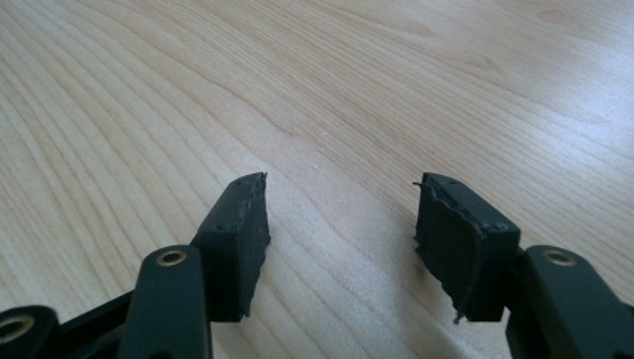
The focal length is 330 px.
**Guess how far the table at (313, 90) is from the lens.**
5.7 inches

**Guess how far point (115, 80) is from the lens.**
5.8 inches

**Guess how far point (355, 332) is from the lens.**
3.7 inches

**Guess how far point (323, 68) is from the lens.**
6.0 inches

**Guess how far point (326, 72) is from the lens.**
5.9 inches

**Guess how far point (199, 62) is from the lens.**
6.1 inches

